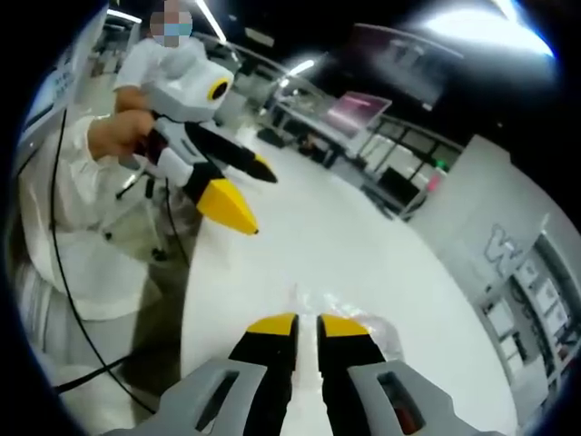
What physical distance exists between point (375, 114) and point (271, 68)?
5.048m

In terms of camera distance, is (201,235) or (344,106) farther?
(344,106)

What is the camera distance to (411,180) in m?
3.472

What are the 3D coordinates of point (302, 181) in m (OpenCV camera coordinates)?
(-0.002, -0.107, 0.443)

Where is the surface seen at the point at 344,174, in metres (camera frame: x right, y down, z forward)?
(0.552, -0.700, 2.491)

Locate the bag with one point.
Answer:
(386, 337)

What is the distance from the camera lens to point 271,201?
275 millimetres

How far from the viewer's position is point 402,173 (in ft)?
12.022

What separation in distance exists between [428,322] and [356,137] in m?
0.613

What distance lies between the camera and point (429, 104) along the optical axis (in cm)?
44.8

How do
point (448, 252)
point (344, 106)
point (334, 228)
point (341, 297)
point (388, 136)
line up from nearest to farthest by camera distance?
point (341, 297)
point (334, 228)
point (344, 106)
point (448, 252)
point (388, 136)

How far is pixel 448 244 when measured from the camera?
84.09 inches

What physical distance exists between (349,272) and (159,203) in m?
1.056

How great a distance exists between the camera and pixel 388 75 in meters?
0.513

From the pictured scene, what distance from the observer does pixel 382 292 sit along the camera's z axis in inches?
10.30

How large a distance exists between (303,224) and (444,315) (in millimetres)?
423

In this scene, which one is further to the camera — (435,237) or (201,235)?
(435,237)

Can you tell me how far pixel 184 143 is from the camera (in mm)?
130
